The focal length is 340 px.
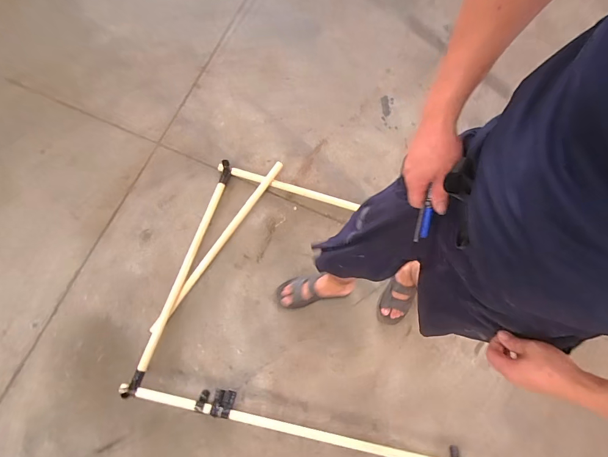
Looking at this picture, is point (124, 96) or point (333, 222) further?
point (124, 96)

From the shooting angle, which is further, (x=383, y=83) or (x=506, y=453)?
(x=383, y=83)

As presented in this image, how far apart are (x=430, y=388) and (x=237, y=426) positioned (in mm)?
705

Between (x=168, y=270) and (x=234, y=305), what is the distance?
28.9cm

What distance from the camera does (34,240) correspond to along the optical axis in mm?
1353

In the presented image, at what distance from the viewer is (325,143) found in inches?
55.23

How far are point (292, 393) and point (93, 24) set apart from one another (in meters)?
1.897

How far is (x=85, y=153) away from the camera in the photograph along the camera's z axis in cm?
146.6

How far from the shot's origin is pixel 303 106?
4.779 ft

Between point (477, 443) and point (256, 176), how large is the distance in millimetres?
1260

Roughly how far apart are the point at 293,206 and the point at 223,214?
277mm

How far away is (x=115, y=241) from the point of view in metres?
1.348

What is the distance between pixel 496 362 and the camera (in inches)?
21.52

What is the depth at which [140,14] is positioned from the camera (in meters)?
1.632

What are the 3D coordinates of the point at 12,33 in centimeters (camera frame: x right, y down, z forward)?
(-137.5, -91.7, 162.2)

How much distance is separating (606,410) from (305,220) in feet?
3.379

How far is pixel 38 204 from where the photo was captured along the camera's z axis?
138.0cm

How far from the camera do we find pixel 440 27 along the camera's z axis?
59.89 inches

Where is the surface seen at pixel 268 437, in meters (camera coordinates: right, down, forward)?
(-0.122, 0.715, 1.175)

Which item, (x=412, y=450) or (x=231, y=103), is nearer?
(x=412, y=450)

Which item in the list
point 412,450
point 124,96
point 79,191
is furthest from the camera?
point 124,96

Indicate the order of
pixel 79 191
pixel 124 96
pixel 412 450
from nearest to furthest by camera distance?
pixel 412 450
pixel 79 191
pixel 124 96

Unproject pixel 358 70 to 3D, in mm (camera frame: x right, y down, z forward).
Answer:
(235, -686, 1493)
